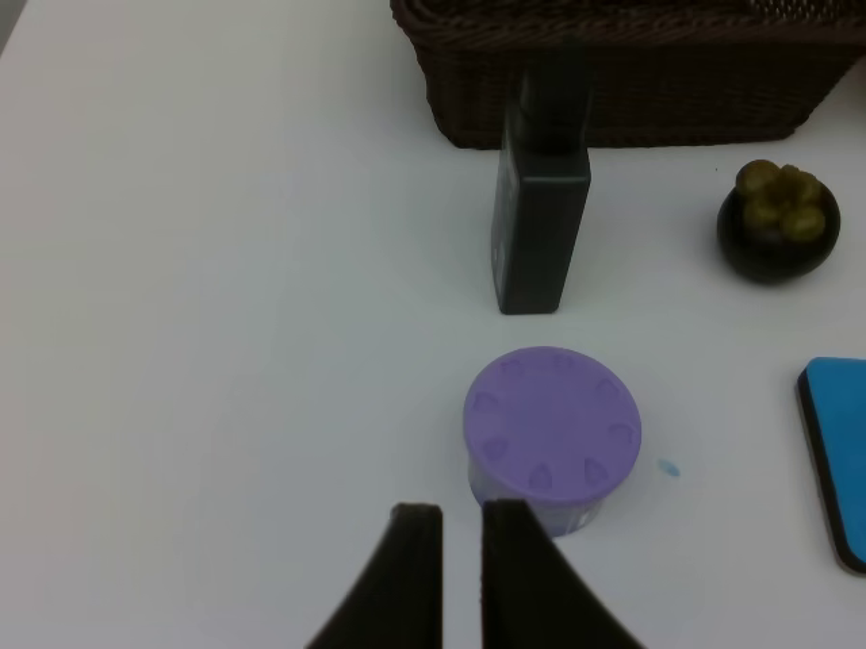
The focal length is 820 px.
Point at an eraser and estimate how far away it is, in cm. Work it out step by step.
Location: (836, 448)
Edges: (831, 357), (831, 538)
Size in pixels = 538 - 357 = 181 px
Physical size ≈ 9.3 cm
Depth = focal length × physical size / size in pixels = 820 × 9.3 / 181 = 42.1 cm
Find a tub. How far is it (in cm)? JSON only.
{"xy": [552, 433], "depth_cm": 34.7}
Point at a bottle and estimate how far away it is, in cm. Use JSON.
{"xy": [544, 215], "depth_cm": 38.3}
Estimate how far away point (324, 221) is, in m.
0.487
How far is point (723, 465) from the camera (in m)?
0.400
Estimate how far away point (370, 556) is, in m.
0.367
